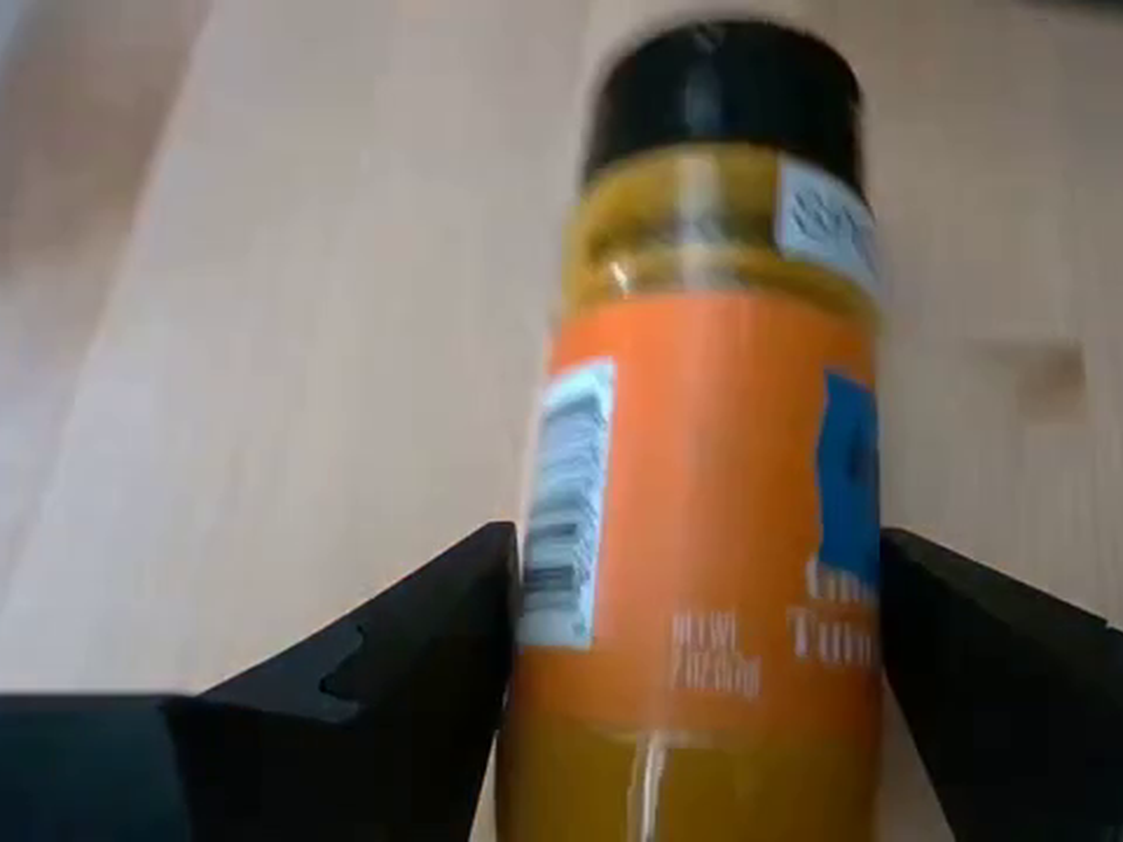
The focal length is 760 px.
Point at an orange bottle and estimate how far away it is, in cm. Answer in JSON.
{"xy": [705, 515], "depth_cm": 8.4}
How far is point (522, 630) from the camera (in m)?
0.09
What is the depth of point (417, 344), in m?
0.15
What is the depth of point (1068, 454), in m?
0.13
